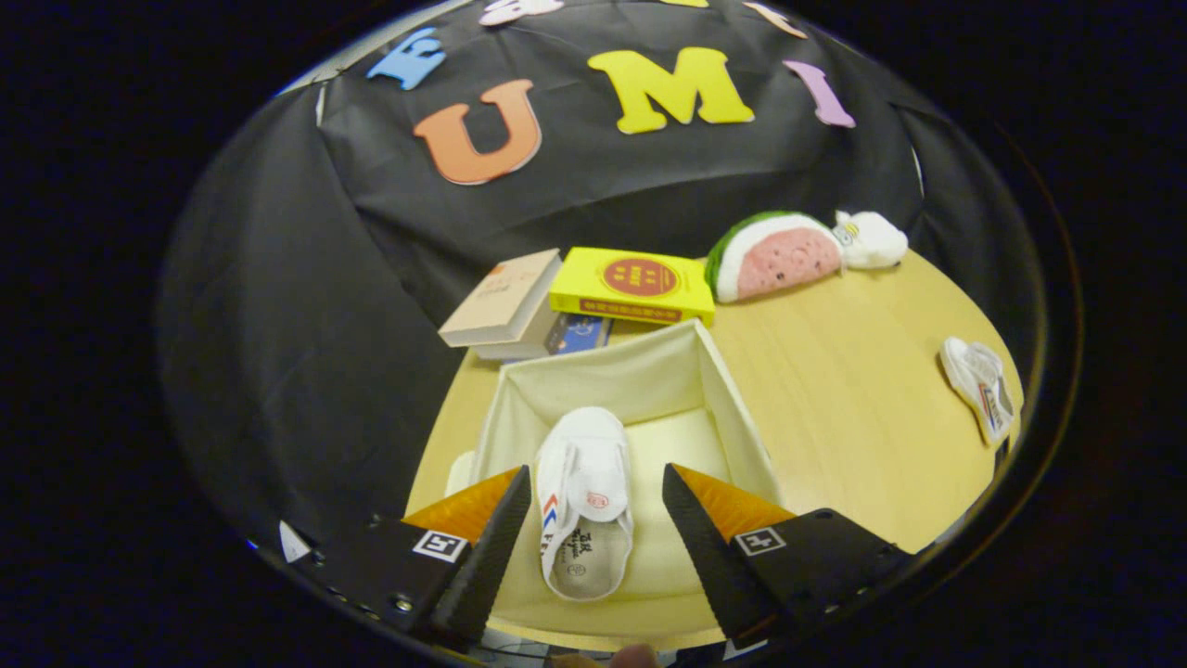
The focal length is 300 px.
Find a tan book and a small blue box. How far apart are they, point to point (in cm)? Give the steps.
Tan book: pixel (501, 297), depth ≈ 49.8 cm
Small blue box: pixel (577, 332), depth ≈ 47.2 cm
Difference across the image ≈ 15.5 cm
Depth difference = 49.8 - 47.2 = 2.6 cm
Total distance = √(difference across the image² + depth difference²) = √(15.5² + 2.6²) = 15.7 cm
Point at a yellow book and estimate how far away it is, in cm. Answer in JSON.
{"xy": [635, 283], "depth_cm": 47.0}
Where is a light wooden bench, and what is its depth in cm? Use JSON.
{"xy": [835, 390], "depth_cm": 29.9}
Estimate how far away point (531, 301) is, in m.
0.474
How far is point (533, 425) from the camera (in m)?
0.314
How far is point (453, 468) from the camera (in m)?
0.360
